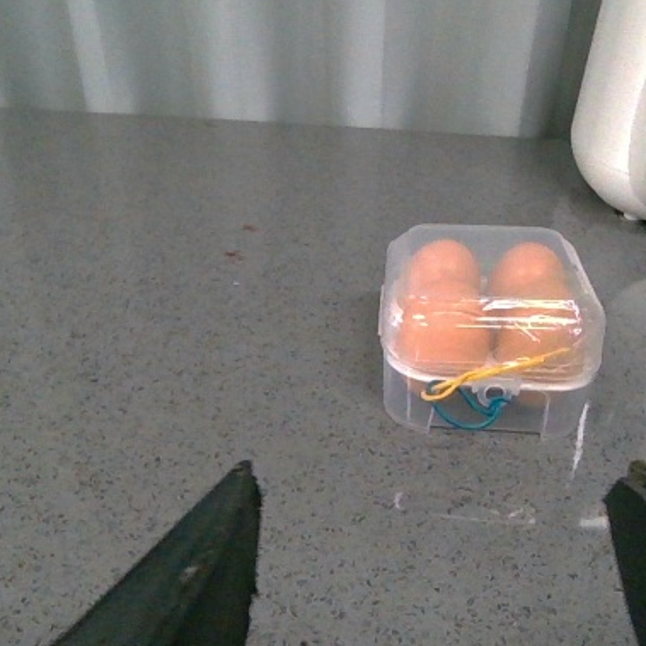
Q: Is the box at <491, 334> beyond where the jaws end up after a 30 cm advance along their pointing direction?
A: no
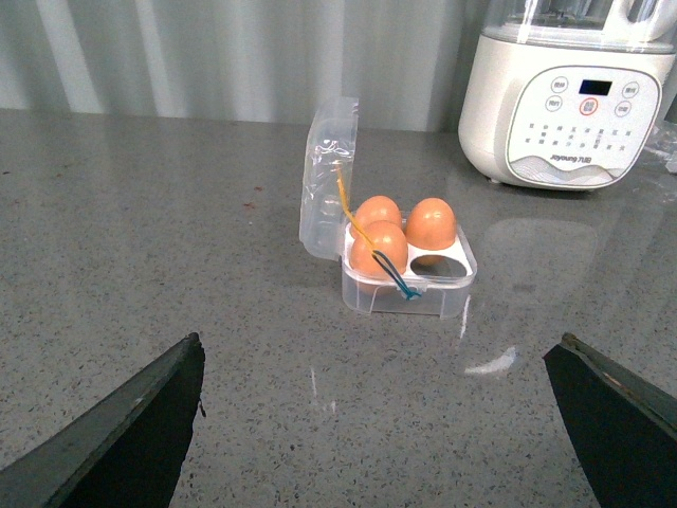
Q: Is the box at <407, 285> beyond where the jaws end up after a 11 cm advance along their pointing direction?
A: yes
